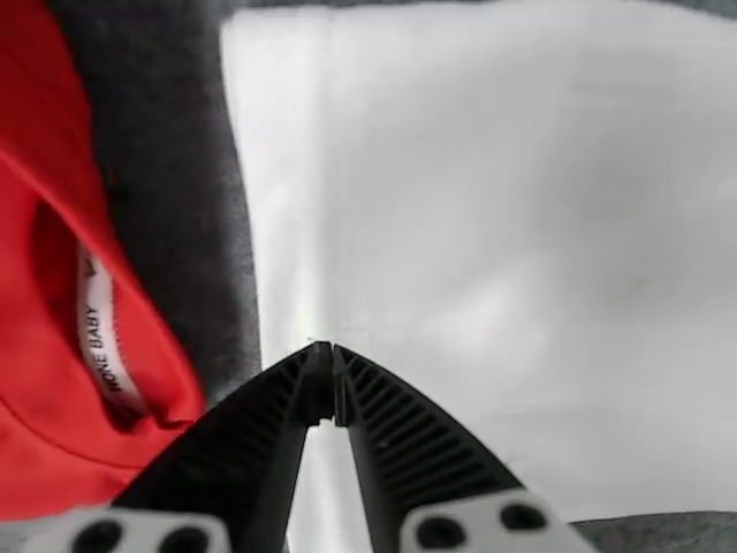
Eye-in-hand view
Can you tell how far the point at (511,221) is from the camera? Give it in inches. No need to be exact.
Along the camera's viewing axis, the point at (511,221) is 5 in out.
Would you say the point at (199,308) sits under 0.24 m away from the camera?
Yes
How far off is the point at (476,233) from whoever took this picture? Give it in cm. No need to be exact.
The point at (476,233) has a depth from the camera of 14 cm.
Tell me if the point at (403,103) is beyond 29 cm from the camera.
No
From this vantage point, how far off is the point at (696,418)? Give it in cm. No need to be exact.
Looking through the camera, the point at (696,418) is about 16 cm away.
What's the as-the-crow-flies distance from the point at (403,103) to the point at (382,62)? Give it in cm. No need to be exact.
The real-world distance between the point at (403,103) and the point at (382,62) is approximately 1 cm.
